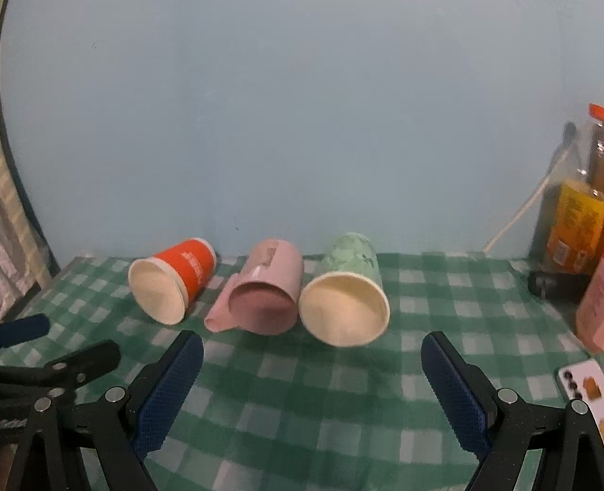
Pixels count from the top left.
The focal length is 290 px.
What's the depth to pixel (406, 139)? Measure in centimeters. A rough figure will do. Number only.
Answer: 33
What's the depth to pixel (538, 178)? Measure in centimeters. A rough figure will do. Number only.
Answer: 31
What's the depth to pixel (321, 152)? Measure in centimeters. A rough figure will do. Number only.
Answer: 36
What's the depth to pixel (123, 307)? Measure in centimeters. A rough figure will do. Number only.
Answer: 35
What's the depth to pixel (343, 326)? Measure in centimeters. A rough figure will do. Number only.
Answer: 29
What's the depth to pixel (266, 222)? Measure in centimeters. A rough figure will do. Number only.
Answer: 42
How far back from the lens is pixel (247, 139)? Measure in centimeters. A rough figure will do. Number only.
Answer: 36
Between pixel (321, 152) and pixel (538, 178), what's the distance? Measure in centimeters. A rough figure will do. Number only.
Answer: 32
